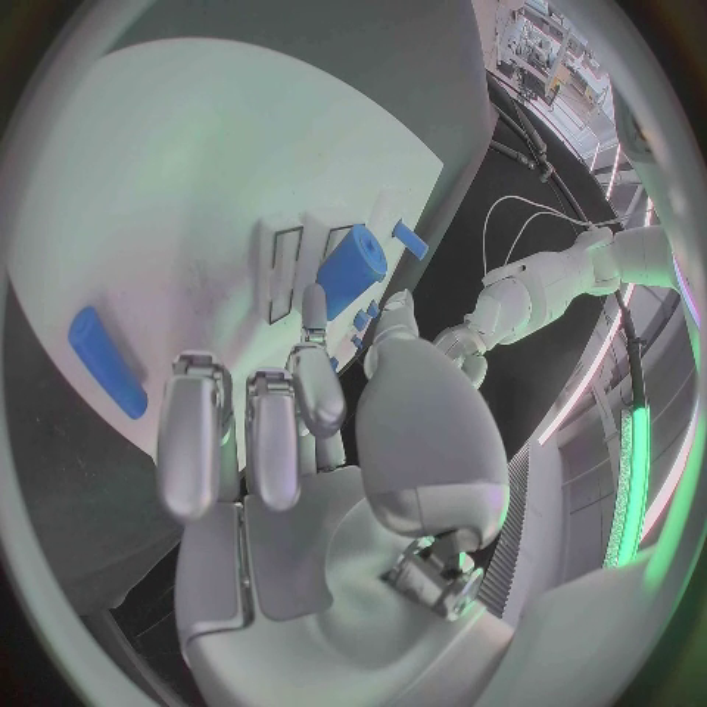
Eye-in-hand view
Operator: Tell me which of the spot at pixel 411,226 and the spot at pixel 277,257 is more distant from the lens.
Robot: spot at pixel 411,226
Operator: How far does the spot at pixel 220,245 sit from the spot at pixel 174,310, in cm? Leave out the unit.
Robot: 3.3
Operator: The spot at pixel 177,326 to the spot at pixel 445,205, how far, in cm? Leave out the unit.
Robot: 50.1
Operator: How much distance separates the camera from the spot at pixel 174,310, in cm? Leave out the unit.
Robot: 7.3
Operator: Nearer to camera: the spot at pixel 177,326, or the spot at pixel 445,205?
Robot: spot at pixel 177,326
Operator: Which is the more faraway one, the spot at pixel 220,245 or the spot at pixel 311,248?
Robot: spot at pixel 311,248
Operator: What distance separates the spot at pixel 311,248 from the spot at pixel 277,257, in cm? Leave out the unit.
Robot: 2.5
